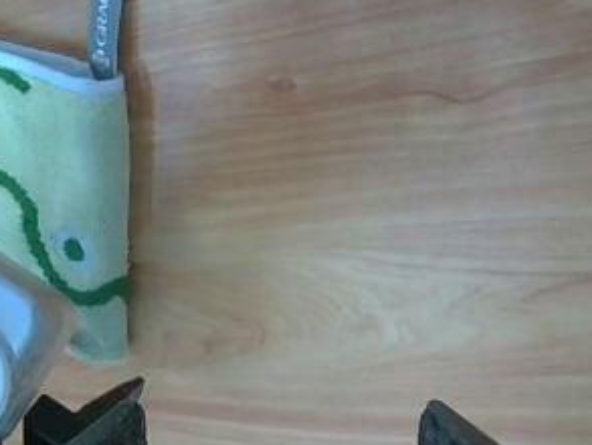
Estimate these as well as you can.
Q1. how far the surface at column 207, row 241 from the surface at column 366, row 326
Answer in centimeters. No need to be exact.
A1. Approx. 7 centimeters.

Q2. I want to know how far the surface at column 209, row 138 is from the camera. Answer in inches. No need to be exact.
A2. Approx. 11 inches.

